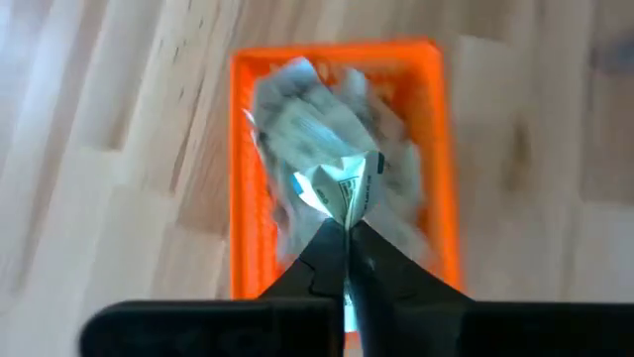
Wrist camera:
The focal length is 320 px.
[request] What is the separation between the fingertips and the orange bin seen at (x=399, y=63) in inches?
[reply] roughly 4.9 inches
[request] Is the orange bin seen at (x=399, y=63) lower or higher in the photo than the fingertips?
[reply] higher
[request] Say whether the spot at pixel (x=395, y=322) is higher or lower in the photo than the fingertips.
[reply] lower
